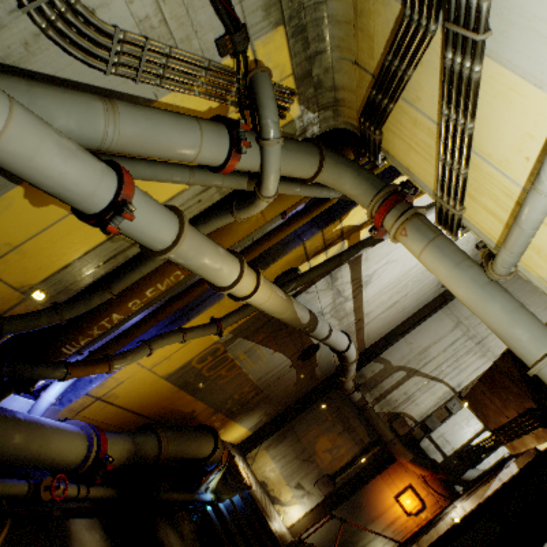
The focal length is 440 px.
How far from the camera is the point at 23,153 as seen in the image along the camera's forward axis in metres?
3.40

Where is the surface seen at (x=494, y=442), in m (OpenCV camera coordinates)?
(6.62, 5.09, 12.45)

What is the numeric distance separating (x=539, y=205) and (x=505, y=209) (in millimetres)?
858

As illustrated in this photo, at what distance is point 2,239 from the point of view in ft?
17.0

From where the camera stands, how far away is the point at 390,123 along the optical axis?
5.81 meters

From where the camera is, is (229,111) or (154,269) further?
(154,269)

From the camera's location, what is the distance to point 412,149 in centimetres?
571

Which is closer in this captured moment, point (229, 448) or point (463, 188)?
point (463, 188)

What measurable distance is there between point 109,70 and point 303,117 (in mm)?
2880

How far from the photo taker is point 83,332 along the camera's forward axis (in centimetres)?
667

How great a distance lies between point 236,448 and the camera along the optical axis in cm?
1600

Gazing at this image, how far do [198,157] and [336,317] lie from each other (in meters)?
8.70

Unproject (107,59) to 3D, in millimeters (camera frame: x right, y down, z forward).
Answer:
(-1579, -2029, 4399)

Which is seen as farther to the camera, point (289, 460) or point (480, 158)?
point (289, 460)

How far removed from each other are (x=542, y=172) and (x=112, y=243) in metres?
5.13

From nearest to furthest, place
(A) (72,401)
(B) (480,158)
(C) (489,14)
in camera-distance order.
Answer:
(C) (489,14) < (B) (480,158) < (A) (72,401)

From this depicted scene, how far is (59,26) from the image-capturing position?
4.01m

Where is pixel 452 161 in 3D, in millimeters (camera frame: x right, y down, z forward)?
(2033, -1248, 4941)

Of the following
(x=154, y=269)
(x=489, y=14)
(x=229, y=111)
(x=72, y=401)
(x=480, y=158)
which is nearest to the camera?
(x=489, y=14)

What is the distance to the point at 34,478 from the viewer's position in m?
6.90

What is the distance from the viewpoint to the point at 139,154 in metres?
4.60

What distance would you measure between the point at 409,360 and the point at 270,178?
43.4 ft

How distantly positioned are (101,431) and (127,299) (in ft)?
9.28
